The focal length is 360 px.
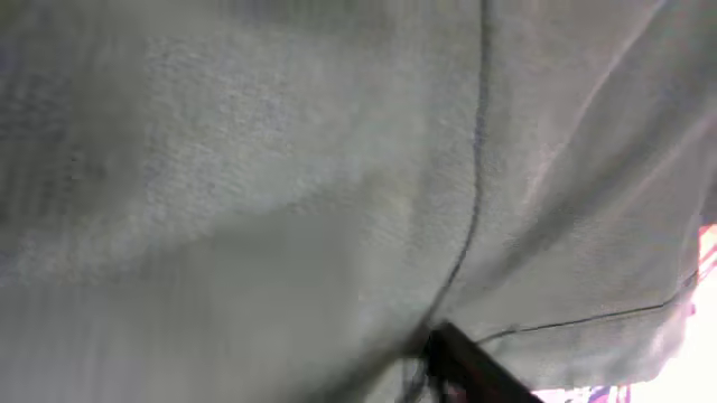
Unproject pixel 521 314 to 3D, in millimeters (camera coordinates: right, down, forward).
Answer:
(50, 34, 108)

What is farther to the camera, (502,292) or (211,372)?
(502,292)

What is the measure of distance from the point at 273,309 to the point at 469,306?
5.4 centimetres

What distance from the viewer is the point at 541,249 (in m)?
0.101

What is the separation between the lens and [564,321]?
119 mm

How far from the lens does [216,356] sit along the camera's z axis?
62 millimetres

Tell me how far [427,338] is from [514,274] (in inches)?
1.24

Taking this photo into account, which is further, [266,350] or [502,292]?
[502,292]

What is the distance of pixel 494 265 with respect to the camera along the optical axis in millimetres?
94

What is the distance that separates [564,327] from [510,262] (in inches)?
1.80

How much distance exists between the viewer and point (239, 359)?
6.5 cm

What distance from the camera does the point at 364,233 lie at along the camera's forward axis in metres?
0.071

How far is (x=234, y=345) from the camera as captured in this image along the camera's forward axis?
6.4cm

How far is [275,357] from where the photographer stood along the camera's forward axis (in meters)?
0.068

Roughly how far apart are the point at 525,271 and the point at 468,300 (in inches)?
0.82

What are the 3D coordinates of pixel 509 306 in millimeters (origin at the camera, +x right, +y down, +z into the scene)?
(44, 30, 104)
